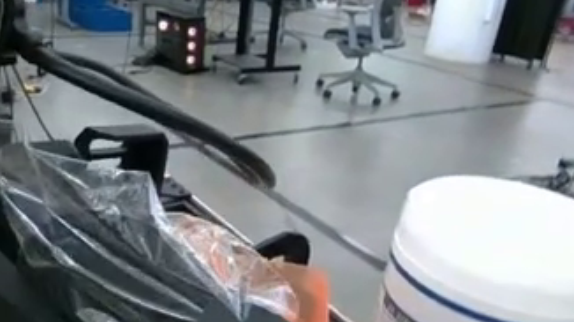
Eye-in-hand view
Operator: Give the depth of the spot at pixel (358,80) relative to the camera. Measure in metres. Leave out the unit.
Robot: 5.25
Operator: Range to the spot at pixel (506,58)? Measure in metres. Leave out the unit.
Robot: 6.92
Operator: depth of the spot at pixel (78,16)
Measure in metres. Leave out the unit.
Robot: 6.07
